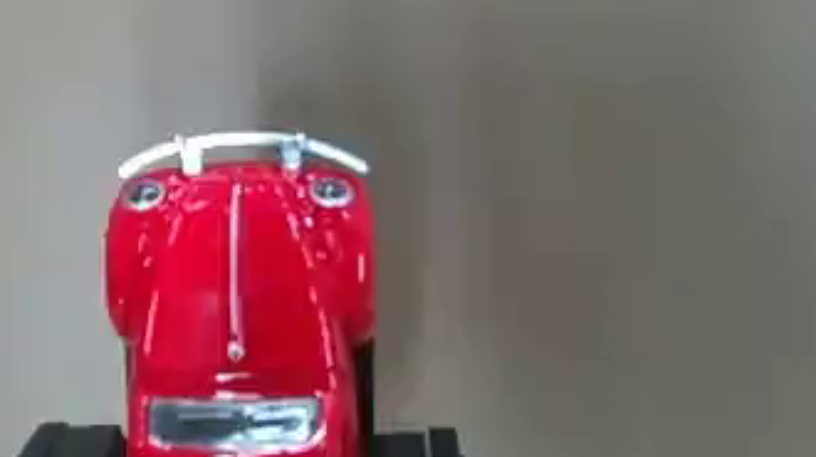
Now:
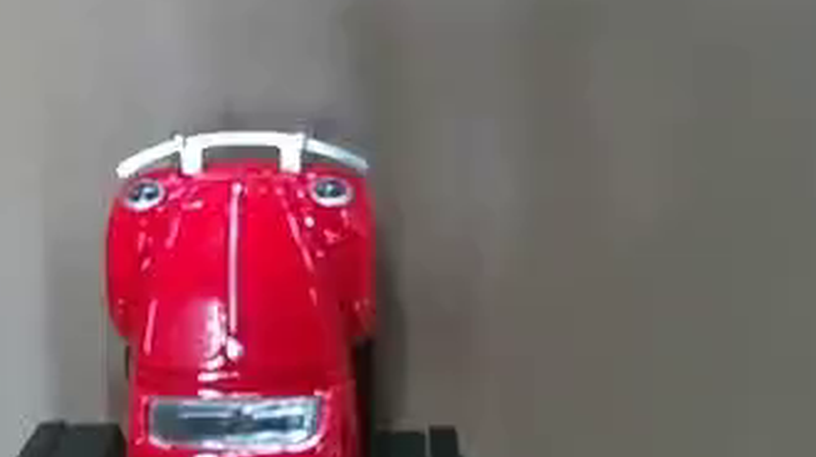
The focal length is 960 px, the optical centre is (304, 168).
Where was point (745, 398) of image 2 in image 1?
[636, 147]
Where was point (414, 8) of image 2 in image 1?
out of view
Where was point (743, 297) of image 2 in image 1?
[633, 80]
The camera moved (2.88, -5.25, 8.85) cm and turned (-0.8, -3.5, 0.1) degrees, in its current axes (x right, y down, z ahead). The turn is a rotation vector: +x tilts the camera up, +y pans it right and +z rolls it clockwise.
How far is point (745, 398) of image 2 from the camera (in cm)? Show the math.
In image 1: (636, 147)
Lens distortion: small
Without the rotation = (636, 147) rotated by (0.8, 3.5, -0.1) degrees = (703, 132)
Disparity in y = 132 − 398 = -266 px
Pixels from centre = 132 − 168 = -36 px
Depth = (focal length × move down − pixels from centre × move ahead) / disparity = (960 × (-5.25) − (-36) × 8.85) / (-266) = (-5040 − (-318.6)) / (-266) = -4721.4 / (-266) = 17.7 cm
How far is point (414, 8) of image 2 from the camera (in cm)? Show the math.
In image 1: out of view, so can't triangulate
Depth by eye ≈ 18.0 cm
